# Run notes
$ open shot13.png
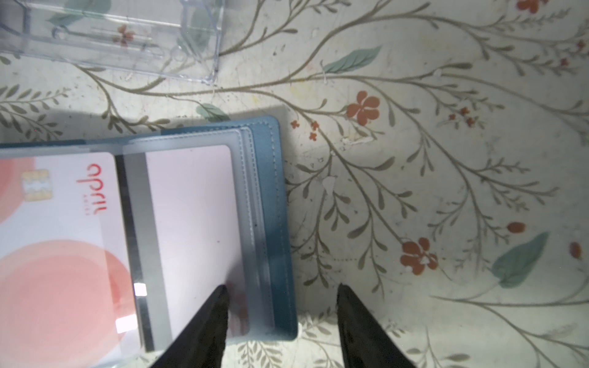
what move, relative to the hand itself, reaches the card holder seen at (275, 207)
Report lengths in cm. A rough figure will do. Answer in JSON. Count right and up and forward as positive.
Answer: {"right_cm": 0, "up_cm": 3, "forward_cm": 2}
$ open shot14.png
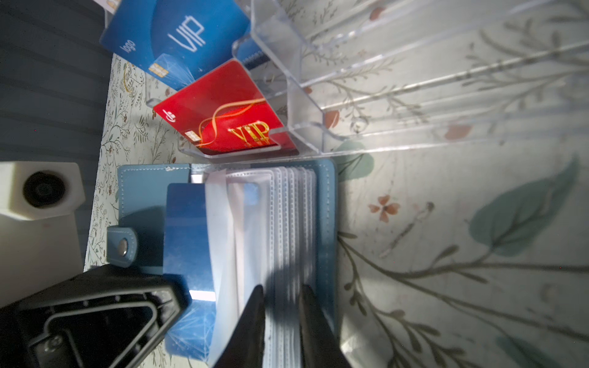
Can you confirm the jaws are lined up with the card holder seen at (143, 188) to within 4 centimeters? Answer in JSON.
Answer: {"answer": false}
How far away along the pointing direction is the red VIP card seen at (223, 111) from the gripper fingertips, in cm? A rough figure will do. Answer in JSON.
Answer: {"answer_cm": 5}
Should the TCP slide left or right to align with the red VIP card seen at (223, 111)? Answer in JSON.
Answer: {"answer": "left"}
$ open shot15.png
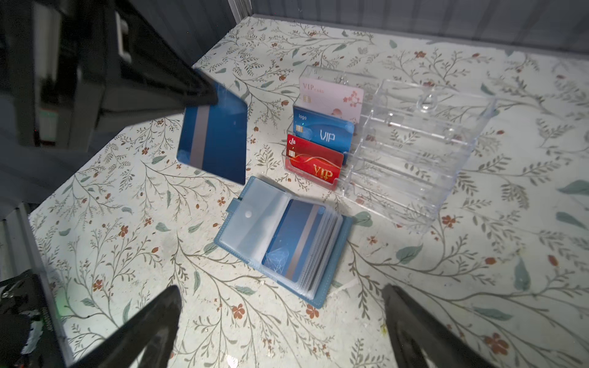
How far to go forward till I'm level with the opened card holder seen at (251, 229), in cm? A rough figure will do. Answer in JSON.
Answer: {"answer_cm": 15}
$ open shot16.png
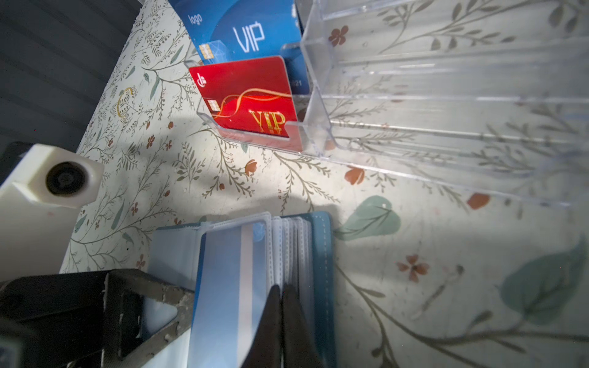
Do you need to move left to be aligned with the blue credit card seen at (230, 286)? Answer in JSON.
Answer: {"answer": true}
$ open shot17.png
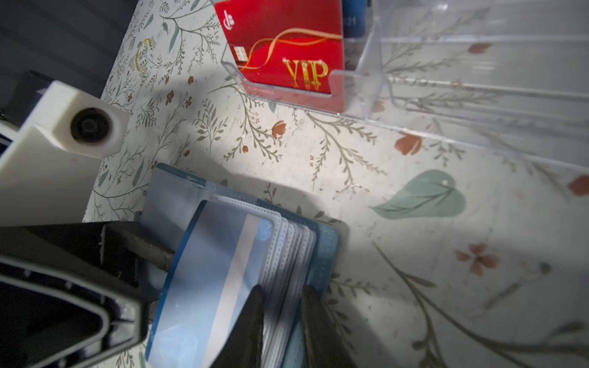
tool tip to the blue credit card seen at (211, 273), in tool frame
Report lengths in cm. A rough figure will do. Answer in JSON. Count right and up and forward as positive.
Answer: {"right_cm": -4, "up_cm": 0, "forward_cm": 1}
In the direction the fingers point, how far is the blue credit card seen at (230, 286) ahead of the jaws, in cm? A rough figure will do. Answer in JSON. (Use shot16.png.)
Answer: {"answer_cm": 1}
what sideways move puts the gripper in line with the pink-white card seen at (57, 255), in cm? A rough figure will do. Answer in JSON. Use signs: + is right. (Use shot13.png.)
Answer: {"right_cm": -9}
